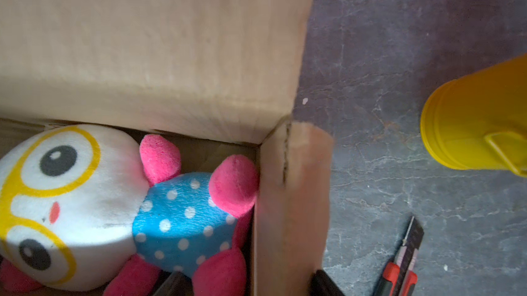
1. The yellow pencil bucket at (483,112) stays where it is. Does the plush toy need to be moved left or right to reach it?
Right.
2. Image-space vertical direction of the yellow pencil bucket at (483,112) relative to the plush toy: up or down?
Up.
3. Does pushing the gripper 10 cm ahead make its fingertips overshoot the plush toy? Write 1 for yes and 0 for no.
1
